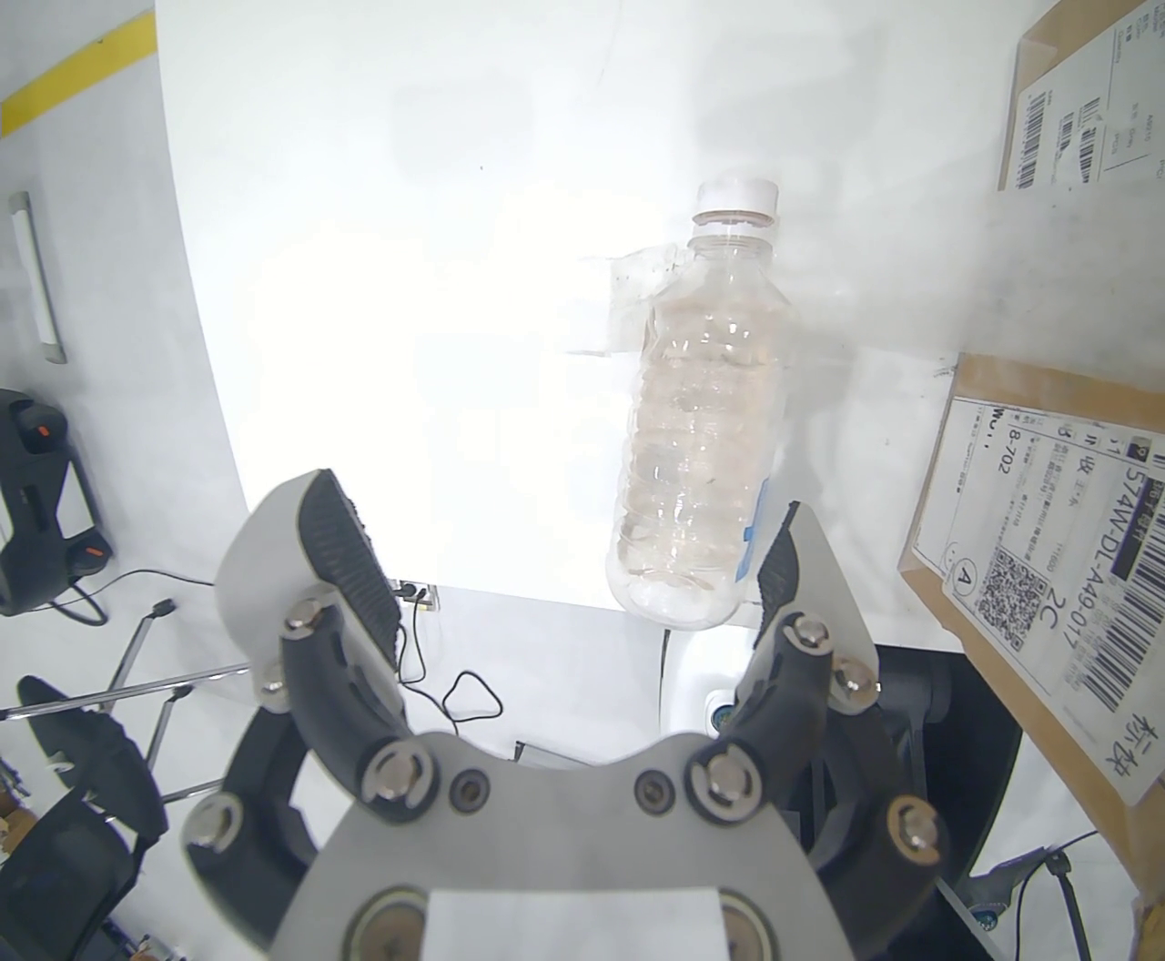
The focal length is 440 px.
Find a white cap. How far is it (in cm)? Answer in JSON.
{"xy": [730, 205], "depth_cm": 14.8}
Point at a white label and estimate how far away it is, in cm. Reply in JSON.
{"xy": [1041, 529], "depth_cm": 12.9}
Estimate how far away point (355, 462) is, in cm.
28.3
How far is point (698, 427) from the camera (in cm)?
16.7
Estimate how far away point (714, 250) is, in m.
0.157
